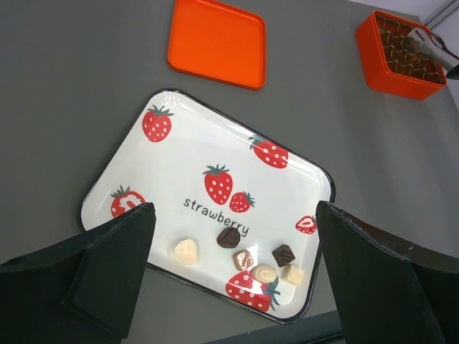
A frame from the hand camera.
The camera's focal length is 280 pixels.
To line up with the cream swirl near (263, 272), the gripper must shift right.
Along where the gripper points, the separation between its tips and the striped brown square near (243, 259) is eight centimetres.
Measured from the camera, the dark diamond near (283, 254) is forty-two centimetres away.
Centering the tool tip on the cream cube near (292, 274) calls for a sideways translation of nine centimetres to the right.
